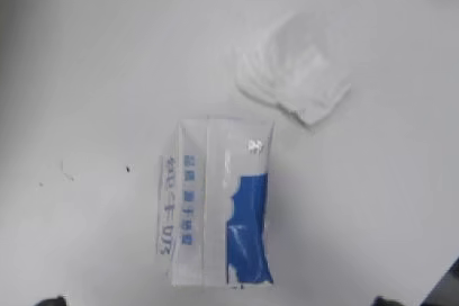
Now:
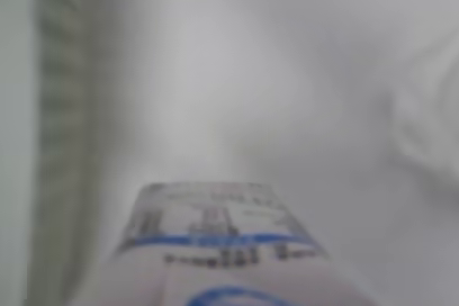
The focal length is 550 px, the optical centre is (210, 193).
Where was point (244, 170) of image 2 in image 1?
[114, 91]
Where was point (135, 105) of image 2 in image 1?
[21, 28]
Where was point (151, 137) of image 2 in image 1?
[33, 57]
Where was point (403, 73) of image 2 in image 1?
[242, 24]
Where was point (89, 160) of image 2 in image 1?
out of view
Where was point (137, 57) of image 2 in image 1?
out of view
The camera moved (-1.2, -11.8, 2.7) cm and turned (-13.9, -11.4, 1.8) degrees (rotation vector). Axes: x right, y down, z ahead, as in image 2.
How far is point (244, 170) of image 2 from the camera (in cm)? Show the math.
Match in image 1: (114, 91)
Lens distortion: small
Corrected for the turn = (114, 91) rotated by (13.9, 11.4, -1.8) degrees = (216, -52)
Disparity in y = -52 - 170 = -222 px
Pixels from centre = -52 - 193 = -245 px
Depth = (focal length * move down - pixels from centre * move ahead) / disparity = (550 * (-11.8) - (-245) * 2.7) / (-222) = (-6490 - (-661.5)) / (-222) = -5828.5 / (-222) = 26.3 cm
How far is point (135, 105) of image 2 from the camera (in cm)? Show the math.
Match in image 1: (21, 28)
Lens distortion: small
Corrected for the turn = (21, 28) rotated by (13.9, 11.4, -1.8) degrees = (117, -114)
Disparity in y = -114 - 105 = -219 px
Pixels from centre = -114 - 193 = -307 px
Depth = (focal length * move down - pixels from centre * move ahead) / disparity = (550 * (-11.8) - (-307) * 2.7) / (-219) = (-6490 - (-828.9)) / (-219) = -5661.1 / (-219) = 25.8 cm
